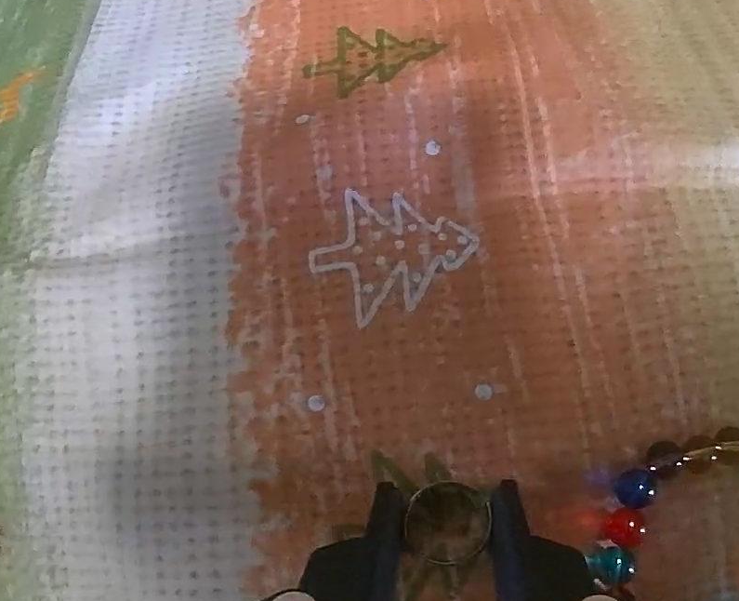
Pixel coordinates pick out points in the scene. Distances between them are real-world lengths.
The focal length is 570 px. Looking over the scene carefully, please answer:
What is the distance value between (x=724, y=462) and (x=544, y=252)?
0.225ft

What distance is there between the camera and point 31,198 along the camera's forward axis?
0.521ft

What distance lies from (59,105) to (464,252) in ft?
0.49

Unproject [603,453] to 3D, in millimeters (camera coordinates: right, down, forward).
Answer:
(53, 34, 118)

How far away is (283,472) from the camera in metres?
0.12

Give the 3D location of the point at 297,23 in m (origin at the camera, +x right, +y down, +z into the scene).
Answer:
(-0.026, -0.091, 0.172)

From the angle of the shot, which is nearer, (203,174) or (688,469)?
(688,469)

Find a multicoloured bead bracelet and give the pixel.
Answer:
[713,540]

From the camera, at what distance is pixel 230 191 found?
5.93 inches

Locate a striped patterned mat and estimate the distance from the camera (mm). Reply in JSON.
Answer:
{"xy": [156, 215], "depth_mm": 150}

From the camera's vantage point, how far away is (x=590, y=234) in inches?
5.35

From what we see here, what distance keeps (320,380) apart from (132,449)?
1.99 inches

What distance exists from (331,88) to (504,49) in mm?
53

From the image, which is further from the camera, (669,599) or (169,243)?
(169,243)

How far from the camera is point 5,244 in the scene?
0.15m

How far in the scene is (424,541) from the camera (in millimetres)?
116

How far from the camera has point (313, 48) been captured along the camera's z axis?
0.17 metres

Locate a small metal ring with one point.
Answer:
(446, 527)

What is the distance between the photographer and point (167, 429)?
0.425ft

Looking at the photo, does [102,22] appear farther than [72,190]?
Yes
